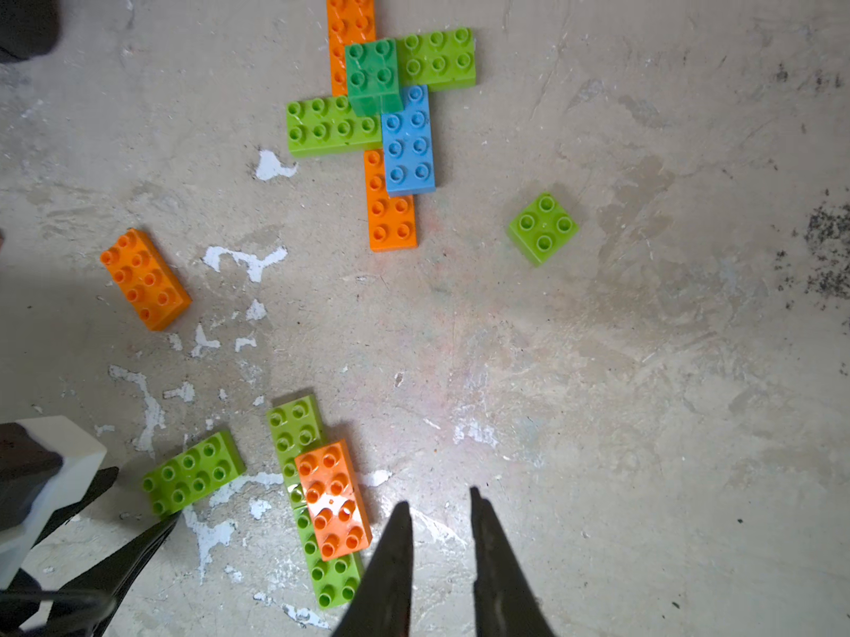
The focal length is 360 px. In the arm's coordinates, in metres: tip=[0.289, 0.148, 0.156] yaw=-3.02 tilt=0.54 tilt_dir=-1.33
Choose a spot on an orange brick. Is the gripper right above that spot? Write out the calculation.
Orange brick: at (145, 280)
Going straight down, the gripper lands at: (456, 415)
Gap right in the picture: about -0.215 m
Gap up in the picture: about 0.084 m
Picture right, in the arm's axes = (cos(yaw), sin(yaw)) = (cos(-3.02), sin(-3.02)) = (-0.993, -0.121)
Picture up, in the arm's axes = (-sin(yaw), cos(yaw)) = (0.121, -0.993)
Move = gap right * picture right + gap up * picture up = -0.215 * (-0.993, -0.121) + 0.084 * (0.121, -0.993) = (0.224, -0.057) m
Goal = tip + move = (0.289, 0.148) + (0.224, -0.057) = (0.513, 0.091) m
Distance to move = sqrt(0.224^2 + (-0.057)^2) = 0.231 m
Lined up (within 0.02 m)? 0.231 >= 0.02, so no
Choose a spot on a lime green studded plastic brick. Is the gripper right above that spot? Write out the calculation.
Lime green studded plastic brick: at (209, 465)
Going straight down, the gripper lands at: (456, 415)
Gap right in the picture: about -0.168 m
Gap up in the picture: about -0.034 m
Picture right, in the arm's axes = (cos(yaw), sin(yaw)) = (cos(-3.02), sin(-3.02)) = (-0.993, -0.121)
Picture up, in the arm's axes = (-sin(yaw), cos(yaw)) = (0.121, -0.993)
Move = gap right * picture right + gap up * picture up = -0.168 * (-0.993, -0.121) + (-0.034) * (0.121, -0.993) = (0.163, 0.054) m
Goal = tip + move = (0.289, 0.148) + (0.163, 0.054) = (0.452, 0.202) m
Distance to move = sqrt(0.163^2 + 0.054^2) = 0.172 m
Lined up (within 0.02 m)? 0.172 >= 0.02, so no
